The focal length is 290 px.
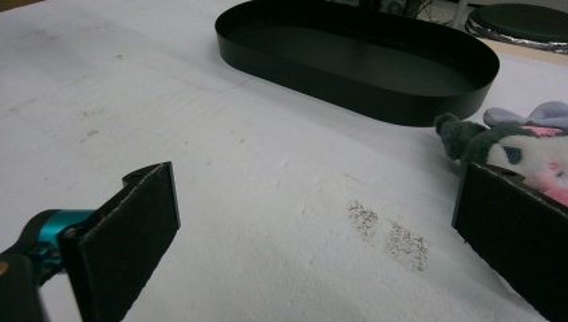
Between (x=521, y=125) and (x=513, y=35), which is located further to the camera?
(x=513, y=35)

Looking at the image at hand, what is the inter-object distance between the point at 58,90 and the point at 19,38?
18.4cm

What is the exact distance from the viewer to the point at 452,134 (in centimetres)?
19.3

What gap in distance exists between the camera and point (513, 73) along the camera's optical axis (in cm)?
29.7

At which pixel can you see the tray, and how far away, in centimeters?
(403, 110), 23.1 centimeters

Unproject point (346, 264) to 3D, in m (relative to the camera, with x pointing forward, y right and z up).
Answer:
(0.157, 0.034, -0.056)

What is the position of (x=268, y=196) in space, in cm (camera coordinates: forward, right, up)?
(19.1, -1.0, -2.3)

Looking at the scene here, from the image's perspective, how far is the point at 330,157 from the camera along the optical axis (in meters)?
0.215

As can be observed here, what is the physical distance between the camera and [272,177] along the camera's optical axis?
20.3cm

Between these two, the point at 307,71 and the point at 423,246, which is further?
the point at 307,71

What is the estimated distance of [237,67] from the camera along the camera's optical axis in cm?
30.7

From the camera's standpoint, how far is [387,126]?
0.240 metres

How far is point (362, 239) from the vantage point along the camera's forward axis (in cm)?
16.8

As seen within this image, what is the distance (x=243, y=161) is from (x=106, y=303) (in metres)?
0.158

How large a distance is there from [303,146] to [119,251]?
172mm

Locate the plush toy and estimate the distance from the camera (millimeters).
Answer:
(516, 142), 152 millimeters

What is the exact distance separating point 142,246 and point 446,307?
14.3cm

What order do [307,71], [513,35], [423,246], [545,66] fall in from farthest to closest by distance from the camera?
[513,35]
[545,66]
[307,71]
[423,246]

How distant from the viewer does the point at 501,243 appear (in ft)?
0.246
